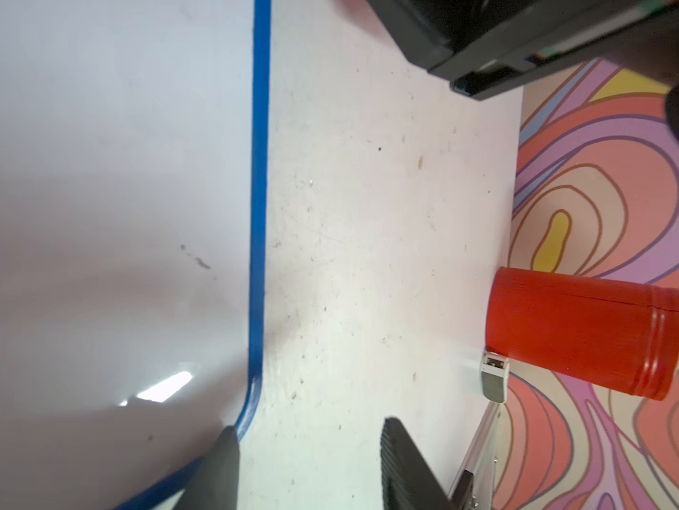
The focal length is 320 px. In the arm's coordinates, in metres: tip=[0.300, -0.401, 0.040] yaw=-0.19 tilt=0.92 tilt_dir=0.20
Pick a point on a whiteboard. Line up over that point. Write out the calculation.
Whiteboard: pixel (47, 113)
Spot straight below the gripper: (248, 414)
Error right in the picture ≈ -0.047 m
Error up in the picture ≈ 0.082 m
Picture right, in the arm's axes = (cos(yaw), sin(yaw)) = (cos(-0.19), sin(-0.19)) = (0.982, -0.189)
Picture up, in the arm's axes = (-sin(yaw), cos(yaw)) = (0.189, 0.982)
Move = error right · picture right + error up · picture up = -0.047 · (0.982, -0.189) + 0.082 · (0.189, 0.982) = (-0.031, 0.089) m
Goal = tip + move = (0.300, -0.401) + (-0.031, 0.089) = (0.269, -0.312) m
Length of the move = √((-0.031)² + 0.089²) = 0.094 m
Lined up to begin with (within 0.02 m)? 0.094 ≥ 0.02, so no
